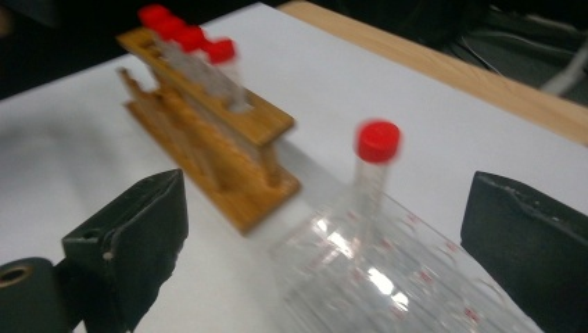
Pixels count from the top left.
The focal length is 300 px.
gripper aperture needed for the red screw cap at (x=190, y=38), in mm? Just the number.
Answer:
19
How far is the red screw cap at (x=190, y=38) from me, looking through this camera, in mm? Just the number.
Answer:
208
I want to know how far the wooden tube rack at (x=217, y=142) is from the camera. Measure in mm. Just the number.
Answer:
306
